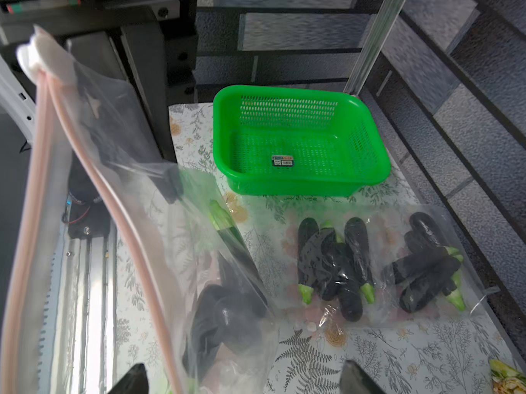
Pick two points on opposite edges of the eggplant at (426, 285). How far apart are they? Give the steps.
Physical size ≈ 14.5 cm
Endpoints: (402, 309), (455, 258)
Size in pixels = √((455 − 402)² + (309 − 258)²) = 74 px
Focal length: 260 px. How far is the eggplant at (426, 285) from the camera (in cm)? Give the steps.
Depth = focal length × physical size / size in pixels = 260 × 14.5 / 74 = 50.9 cm
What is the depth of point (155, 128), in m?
0.136
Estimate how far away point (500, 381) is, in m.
0.448
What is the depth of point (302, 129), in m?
0.699
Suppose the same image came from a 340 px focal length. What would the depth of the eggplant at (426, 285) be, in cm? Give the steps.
Depth = focal length × physical size / size in pixels = 340 × 14.5 / 74 = 66.6 cm
